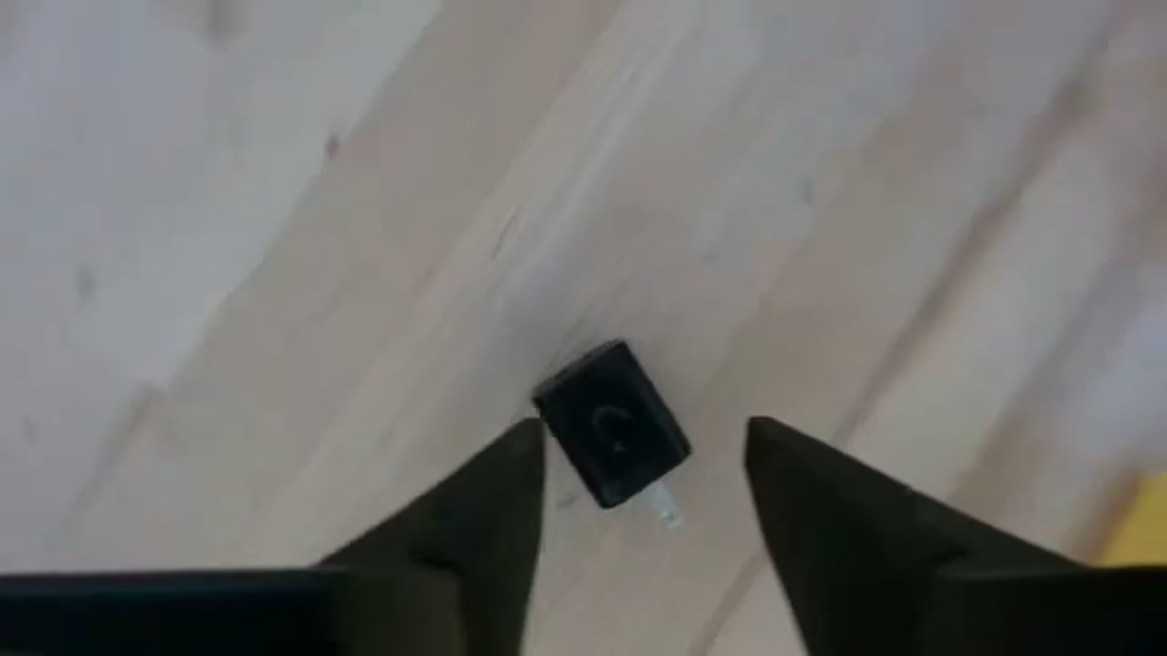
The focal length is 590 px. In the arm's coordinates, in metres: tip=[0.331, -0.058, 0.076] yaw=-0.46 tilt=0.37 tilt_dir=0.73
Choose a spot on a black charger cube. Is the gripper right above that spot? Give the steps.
Black charger cube: at (602, 407)
Spot straight below the gripper: (595, 400)
Error right in the picture ≈ 0.002 m
Error up in the picture ≈ -0.001 m
Picture right, in the arm's axes = (cos(yaw), sin(yaw)) = (cos(-0.46), sin(-0.46)) = (0.896, -0.444)
Picture up, in the arm's axes = (-sin(yaw), cos(yaw)) = (0.444, 0.896)
Move = error right × picture right + error up × picture up = 0.002 × (0.896, -0.444) + (-0.001) × (0.444, 0.896) = (0.001, -0.002) m
Target = tip + move = (0.331, -0.058) + (0.001, -0.002) = (0.332, -0.060) m
Distance to move = √(0.001² + (-0.002)²) = 0.002 m
Lined up (within 0.02 m)? 0.002 < 0.02, so yes
